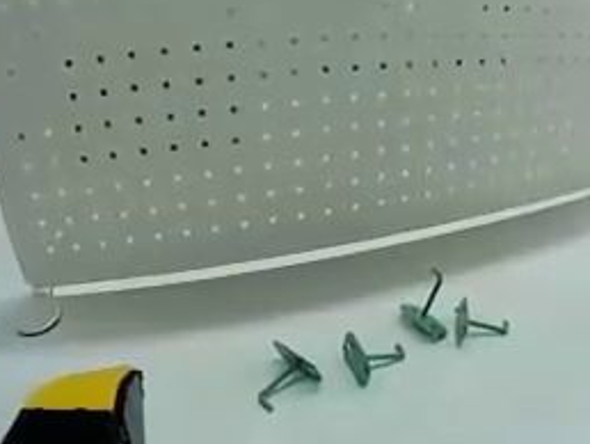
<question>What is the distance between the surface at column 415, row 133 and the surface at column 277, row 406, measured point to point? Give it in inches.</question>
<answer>Around 10.5 inches</answer>
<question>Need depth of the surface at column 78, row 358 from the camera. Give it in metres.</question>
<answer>Around 0.349 metres</answer>
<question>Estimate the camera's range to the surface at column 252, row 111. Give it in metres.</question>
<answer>Around 0.383 metres</answer>
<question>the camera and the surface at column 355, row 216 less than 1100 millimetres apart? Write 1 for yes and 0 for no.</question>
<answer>1</answer>
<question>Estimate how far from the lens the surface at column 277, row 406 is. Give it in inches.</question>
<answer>Around 12.2 inches</answer>
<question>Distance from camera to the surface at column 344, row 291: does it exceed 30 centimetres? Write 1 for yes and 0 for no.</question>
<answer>1</answer>
